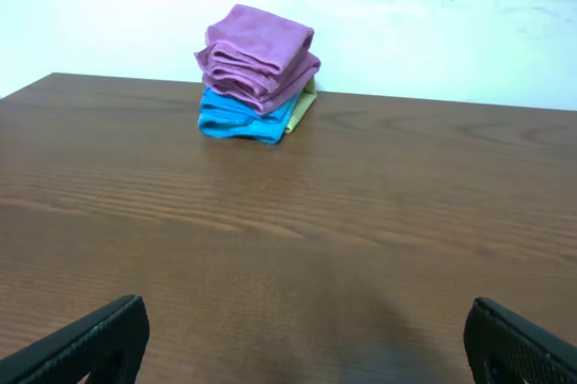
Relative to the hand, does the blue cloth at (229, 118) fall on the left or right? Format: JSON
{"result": "left"}
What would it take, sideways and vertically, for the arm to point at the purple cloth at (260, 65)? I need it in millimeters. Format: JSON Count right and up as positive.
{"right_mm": -51, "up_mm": 27}
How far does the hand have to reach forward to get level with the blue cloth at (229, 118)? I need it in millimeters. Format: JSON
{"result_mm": 376}
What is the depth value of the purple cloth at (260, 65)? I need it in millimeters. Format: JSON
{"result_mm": 404}
